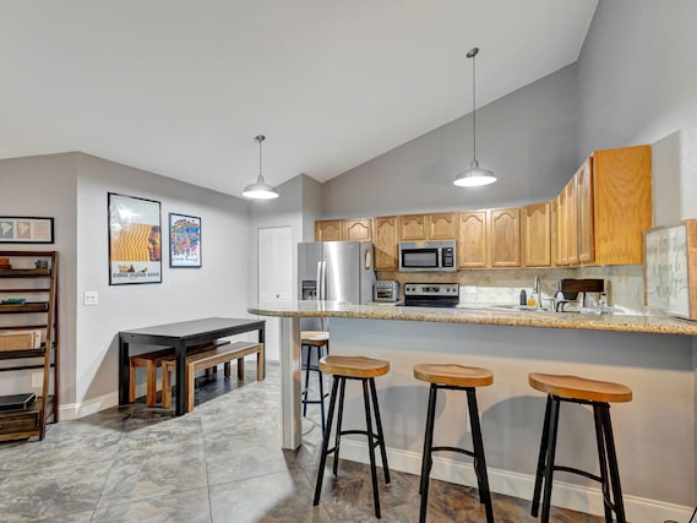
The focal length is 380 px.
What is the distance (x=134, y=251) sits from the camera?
3.89 meters

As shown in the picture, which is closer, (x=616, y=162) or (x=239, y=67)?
(x=616, y=162)

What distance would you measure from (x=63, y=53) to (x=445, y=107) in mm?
3862

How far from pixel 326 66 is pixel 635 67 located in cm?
222

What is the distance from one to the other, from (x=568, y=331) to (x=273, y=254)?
13.4ft

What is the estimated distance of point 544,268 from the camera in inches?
184

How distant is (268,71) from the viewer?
117 inches

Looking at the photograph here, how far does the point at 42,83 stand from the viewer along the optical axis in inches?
96.6

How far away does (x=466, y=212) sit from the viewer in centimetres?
475

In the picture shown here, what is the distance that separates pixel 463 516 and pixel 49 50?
3532 mm

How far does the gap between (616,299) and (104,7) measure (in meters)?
4.14

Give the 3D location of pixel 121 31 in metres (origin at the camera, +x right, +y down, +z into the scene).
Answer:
(-1.35, -1.37, 2.22)

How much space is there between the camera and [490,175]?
349 centimetres

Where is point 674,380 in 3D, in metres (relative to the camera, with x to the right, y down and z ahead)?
(1.60, 0.59, 1.92)

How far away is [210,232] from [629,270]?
4.42 m

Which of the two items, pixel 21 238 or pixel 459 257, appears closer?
pixel 21 238

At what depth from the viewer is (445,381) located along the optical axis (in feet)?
6.28

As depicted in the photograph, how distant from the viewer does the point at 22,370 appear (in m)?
3.22

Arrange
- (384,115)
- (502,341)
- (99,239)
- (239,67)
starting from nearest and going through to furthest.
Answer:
(502,341) < (239,67) < (99,239) < (384,115)

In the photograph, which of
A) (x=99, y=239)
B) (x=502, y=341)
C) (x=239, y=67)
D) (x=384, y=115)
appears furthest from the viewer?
(x=384, y=115)

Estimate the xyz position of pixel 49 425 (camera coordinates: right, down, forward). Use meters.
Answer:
(-2.53, 1.39, 3.14)

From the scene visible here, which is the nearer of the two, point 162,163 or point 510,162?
point 162,163

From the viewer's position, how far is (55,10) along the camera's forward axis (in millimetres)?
1977
